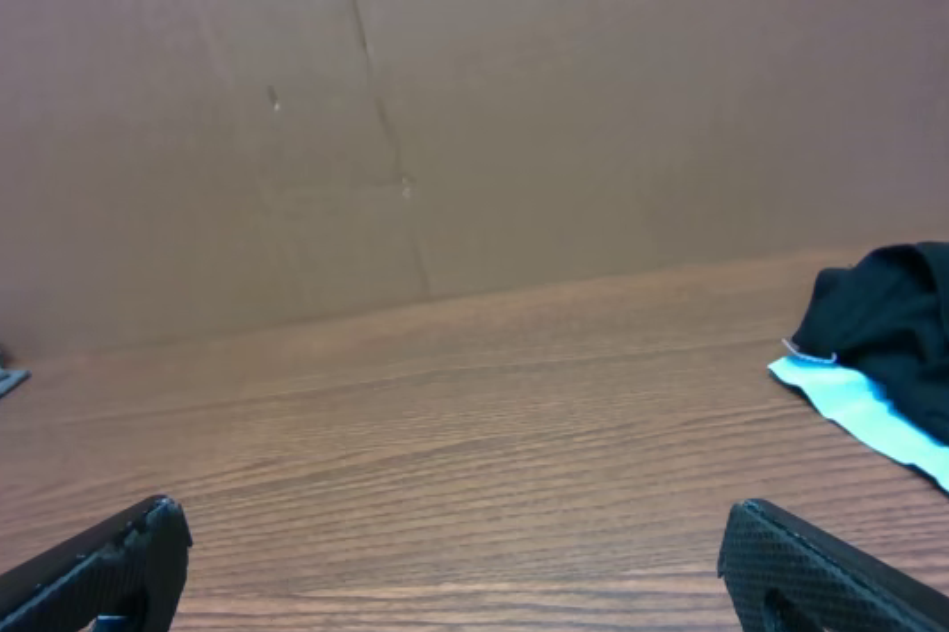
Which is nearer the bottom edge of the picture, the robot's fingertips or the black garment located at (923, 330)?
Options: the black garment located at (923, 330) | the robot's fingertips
the robot's fingertips
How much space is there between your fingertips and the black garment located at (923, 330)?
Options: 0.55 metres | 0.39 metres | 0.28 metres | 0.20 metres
0.39 metres
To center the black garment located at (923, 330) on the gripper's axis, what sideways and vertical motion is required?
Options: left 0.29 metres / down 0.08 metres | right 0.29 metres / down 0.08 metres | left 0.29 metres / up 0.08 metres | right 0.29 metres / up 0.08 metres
right 0.29 metres / down 0.08 metres
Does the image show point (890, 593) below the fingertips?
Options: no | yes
yes
